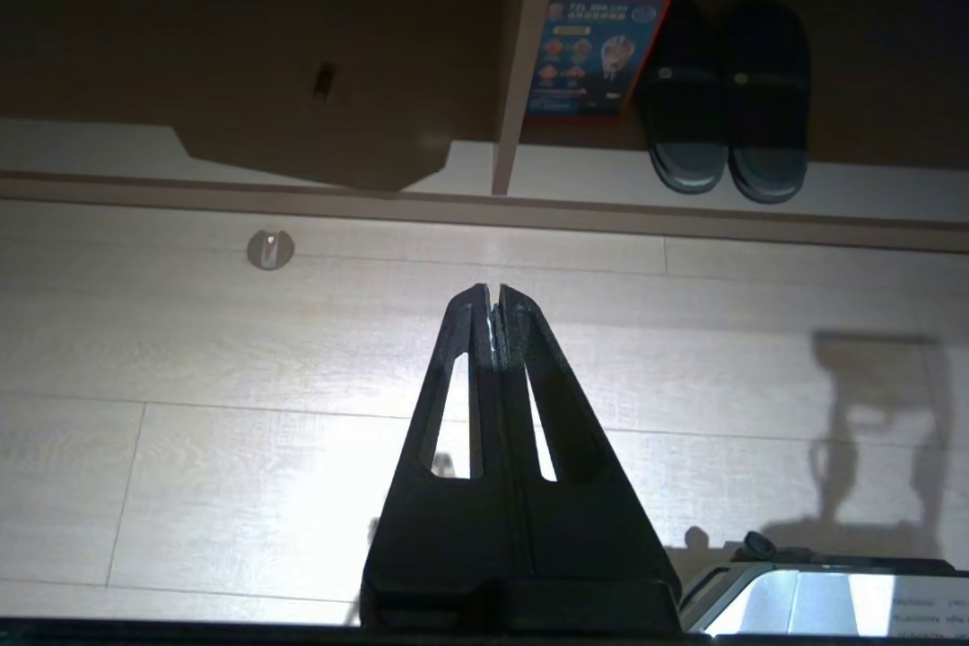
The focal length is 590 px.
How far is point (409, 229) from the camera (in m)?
0.745
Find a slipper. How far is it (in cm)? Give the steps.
Position in the image: (763, 32)
Endpoints: (726, 105), (810, 98)
Apparent size = √((810 − 726)² + (105 − 98)²) = 84 px
Actual size ≈ 10.2 cm
Depth = focal length × actual size ÷ apparent size = 590 × 10.2 ÷ 84 = 71.6 cm
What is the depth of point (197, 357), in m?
0.694
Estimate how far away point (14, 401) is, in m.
0.674
